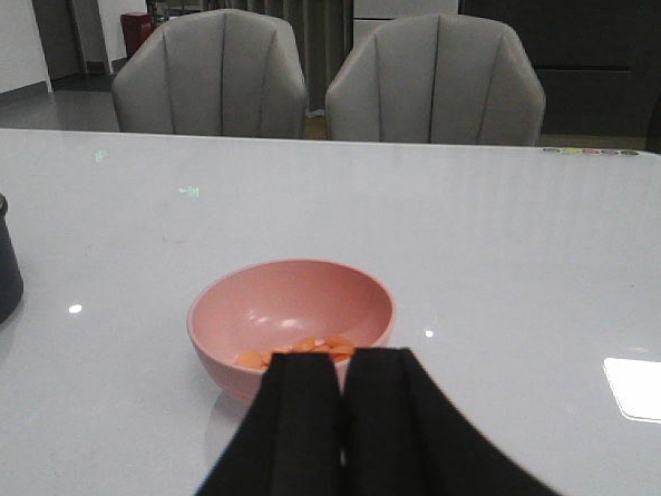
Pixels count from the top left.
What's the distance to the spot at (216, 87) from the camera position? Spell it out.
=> one thousand three hundred sixty-nine millimetres
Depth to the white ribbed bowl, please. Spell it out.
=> white ribbed bowl not visible
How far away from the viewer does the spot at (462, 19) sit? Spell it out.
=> one thousand two hundred fifty-eight millimetres
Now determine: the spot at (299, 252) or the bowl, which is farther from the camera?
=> the spot at (299, 252)
